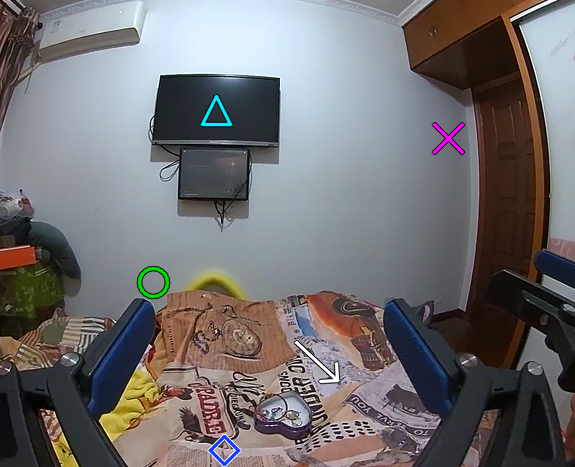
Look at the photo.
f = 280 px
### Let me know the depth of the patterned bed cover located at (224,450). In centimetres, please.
33 centimetres

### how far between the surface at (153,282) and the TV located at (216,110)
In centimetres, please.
109 centimetres

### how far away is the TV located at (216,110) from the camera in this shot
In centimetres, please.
141 centimetres

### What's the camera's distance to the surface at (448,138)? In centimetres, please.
186 centimetres

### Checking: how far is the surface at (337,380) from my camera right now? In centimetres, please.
51 centimetres

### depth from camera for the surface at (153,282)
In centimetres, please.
150 centimetres

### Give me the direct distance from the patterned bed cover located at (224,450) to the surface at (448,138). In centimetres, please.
236 centimetres

